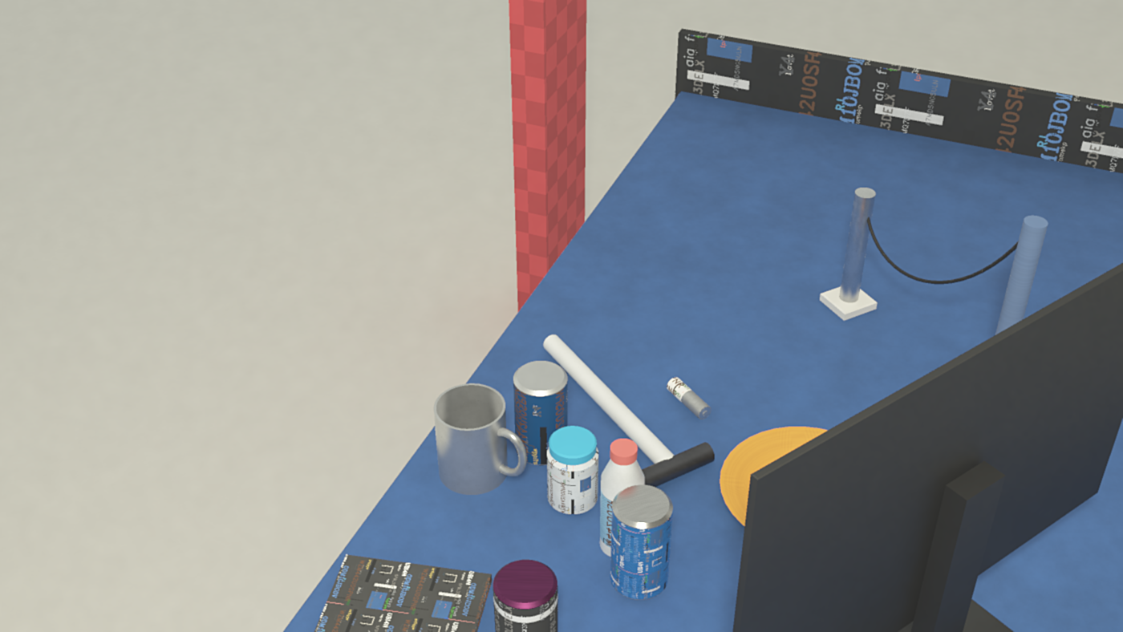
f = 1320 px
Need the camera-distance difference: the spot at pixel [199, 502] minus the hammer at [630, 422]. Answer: approx. 1.07 metres
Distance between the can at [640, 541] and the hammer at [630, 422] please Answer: approx. 0.28 metres
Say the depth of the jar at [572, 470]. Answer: approx. 1.54 metres
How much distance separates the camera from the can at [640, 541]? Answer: approx. 1.42 metres
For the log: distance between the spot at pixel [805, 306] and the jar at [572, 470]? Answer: approx. 0.55 metres
